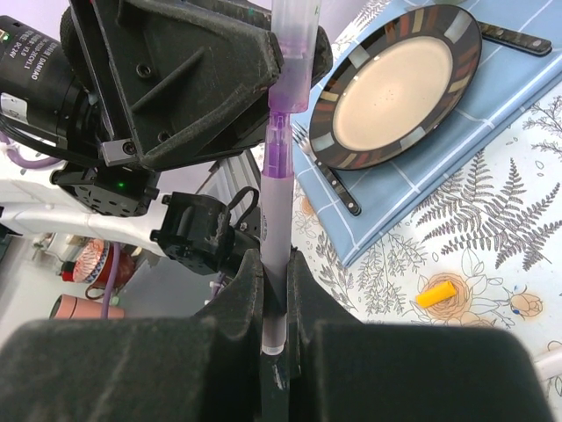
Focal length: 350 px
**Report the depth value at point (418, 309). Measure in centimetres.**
Around 29.6 cm

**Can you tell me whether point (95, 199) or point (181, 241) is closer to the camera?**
Point (95, 199)

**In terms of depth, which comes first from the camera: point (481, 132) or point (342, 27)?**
Point (481, 132)

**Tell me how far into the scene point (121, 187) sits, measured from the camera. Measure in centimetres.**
Around 26.4 cm

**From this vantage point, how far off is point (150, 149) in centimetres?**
Around 14.0 cm

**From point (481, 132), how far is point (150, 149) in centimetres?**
Around 28.5 cm

